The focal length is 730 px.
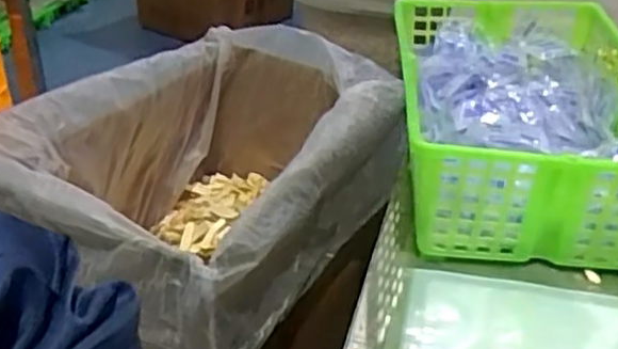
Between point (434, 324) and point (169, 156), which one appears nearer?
point (434, 324)

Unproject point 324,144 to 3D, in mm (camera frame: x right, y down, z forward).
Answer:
(20, -39, 958)

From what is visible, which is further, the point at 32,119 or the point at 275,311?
the point at 32,119

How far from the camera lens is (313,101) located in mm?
1212

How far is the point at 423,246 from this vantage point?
54.8 centimetres

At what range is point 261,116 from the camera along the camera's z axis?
128.8cm

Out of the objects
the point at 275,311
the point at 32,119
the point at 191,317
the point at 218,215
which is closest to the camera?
the point at 191,317

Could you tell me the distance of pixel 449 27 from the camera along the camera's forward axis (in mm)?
759

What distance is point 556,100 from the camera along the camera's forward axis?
2.217 feet

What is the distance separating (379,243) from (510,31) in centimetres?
32.0

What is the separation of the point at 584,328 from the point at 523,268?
7.5cm

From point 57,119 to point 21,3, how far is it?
1053mm

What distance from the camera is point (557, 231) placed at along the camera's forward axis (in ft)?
1.72

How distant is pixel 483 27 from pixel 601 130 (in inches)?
7.33

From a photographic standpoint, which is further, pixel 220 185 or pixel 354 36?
pixel 354 36

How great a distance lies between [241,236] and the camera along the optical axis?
80.0cm

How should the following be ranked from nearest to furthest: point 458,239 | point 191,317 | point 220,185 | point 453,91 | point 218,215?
1. point 458,239
2. point 453,91
3. point 191,317
4. point 218,215
5. point 220,185

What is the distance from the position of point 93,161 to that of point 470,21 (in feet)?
2.21

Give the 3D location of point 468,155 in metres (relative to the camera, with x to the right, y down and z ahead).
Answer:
(0.108, -0.013, 0.491)

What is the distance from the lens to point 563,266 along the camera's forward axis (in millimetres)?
543

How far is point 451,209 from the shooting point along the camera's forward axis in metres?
0.52

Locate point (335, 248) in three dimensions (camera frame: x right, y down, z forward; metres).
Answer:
(0.037, 0.102, 1.021)

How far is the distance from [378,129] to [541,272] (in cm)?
58.9
